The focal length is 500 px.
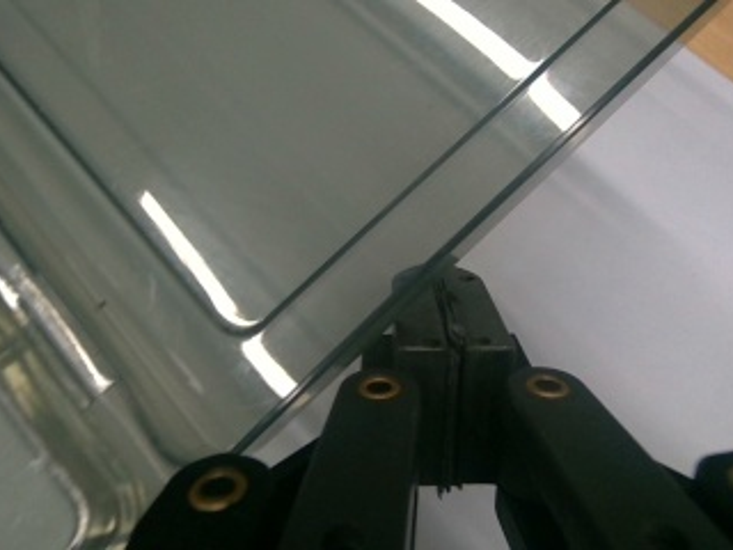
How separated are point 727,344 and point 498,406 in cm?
7.9

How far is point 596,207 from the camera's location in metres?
0.128

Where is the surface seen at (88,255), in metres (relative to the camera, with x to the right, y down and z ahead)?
(-0.062, -0.004, 0.113)

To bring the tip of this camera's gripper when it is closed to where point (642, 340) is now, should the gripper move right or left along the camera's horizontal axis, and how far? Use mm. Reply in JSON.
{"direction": "right", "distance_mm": 52}

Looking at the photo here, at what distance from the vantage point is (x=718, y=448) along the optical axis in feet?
0.347

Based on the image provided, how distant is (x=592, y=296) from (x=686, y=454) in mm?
39

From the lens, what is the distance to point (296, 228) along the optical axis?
4.40 inches

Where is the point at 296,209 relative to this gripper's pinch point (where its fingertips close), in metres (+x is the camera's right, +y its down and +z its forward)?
(-0.030, -0.021, 0.002)

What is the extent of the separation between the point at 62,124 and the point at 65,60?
0.86 inches

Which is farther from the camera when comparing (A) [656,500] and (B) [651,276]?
(B) [651,276]

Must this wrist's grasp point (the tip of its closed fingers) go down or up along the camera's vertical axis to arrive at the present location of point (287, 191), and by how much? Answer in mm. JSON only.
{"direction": "up", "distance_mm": 26}

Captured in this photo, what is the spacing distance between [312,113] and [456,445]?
87mm

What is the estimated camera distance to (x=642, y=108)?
0.462ft

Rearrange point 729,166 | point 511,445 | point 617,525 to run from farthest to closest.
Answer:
point 729,166, point 511,445, point 617,525

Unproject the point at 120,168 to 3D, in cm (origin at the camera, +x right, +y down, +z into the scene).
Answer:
(-5.9, -2.6, 12.1)

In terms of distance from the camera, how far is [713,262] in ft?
0.404

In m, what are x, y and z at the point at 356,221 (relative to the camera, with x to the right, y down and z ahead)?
(-0.002, -0.012, 0.111)

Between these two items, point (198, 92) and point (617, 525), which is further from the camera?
point (198, 92)

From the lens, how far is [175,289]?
108 mm

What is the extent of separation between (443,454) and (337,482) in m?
0.027

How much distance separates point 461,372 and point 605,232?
7.3 cm

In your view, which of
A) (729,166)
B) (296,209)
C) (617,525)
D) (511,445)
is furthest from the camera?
(729,166)

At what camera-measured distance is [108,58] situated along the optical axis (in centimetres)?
13.5

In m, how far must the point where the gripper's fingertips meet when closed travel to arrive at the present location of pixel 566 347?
0.034

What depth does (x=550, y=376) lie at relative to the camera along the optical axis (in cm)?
7.0

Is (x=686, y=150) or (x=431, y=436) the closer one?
(x=431, y=436)

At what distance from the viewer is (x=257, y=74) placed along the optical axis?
0.433 feet
